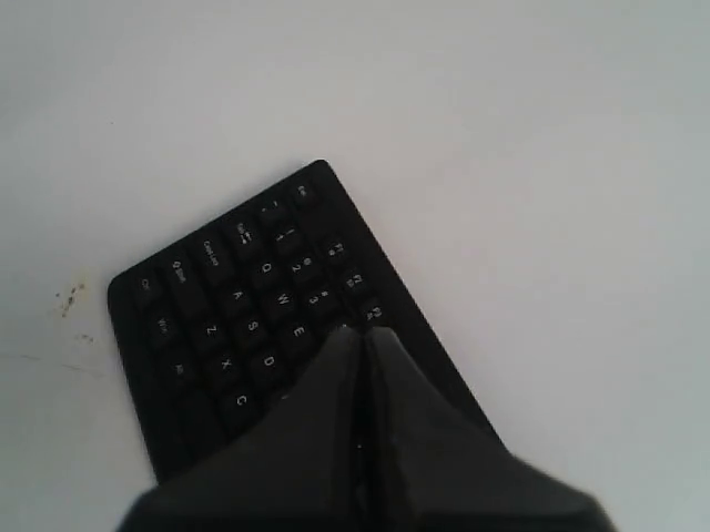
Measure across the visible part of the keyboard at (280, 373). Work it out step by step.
True size ≈ 14.3 cm
Opposite edges: (148, 450), (411, 298)
Size in pixels = √((411 − 148)² + (450 − 298)²) = 304 px
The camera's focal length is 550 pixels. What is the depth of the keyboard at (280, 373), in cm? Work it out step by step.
Distance = focal length × true size ÷ size in pixels = 550 × 14.3 ÷ 304 = 25.9 cm
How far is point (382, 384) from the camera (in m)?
0.09
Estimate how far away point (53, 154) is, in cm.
34.1
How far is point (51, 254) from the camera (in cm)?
31.9
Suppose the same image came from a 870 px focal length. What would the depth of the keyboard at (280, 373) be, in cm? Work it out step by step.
Distance = focal length × true size ÷ size in pixels = 870 × 14.3 ÷ 304 = 40.9 cm
